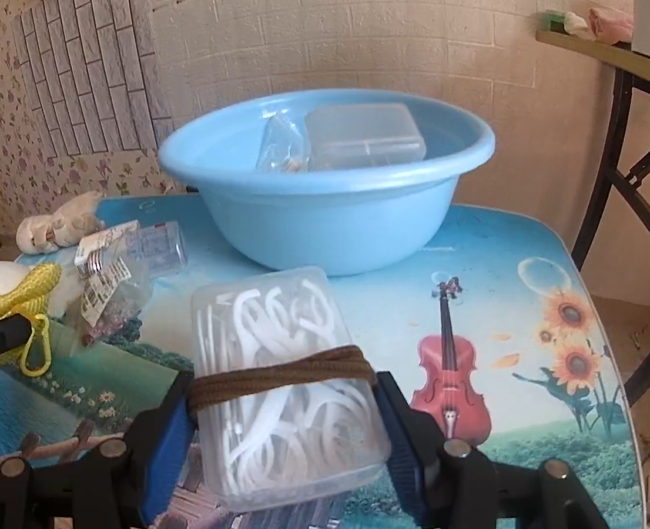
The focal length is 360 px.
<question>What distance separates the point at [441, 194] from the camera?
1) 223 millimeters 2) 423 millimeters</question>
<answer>1</answer>
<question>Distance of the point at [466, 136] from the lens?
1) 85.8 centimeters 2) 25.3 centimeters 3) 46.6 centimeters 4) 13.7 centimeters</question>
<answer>2</answer>
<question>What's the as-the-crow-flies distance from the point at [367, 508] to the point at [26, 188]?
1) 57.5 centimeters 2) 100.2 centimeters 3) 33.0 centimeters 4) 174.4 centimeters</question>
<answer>4</answer>
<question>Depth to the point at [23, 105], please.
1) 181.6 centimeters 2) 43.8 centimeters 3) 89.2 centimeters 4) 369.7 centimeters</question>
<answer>3</answer>
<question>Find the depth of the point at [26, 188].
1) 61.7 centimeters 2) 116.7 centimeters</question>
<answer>2</answer>
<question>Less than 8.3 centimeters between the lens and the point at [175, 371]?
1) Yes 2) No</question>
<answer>2</answer>
